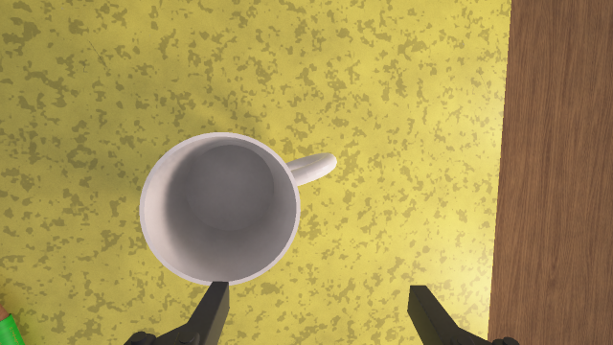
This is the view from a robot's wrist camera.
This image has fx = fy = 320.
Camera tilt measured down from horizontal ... 78°
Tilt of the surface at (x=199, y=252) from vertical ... 3°
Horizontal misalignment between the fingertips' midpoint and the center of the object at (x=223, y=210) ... 2.1 inches
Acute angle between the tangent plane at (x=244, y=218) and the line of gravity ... 90°
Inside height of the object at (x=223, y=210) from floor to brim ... 3.4 inches
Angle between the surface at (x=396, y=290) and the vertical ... 90°
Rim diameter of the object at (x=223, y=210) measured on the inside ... 3.0 inches
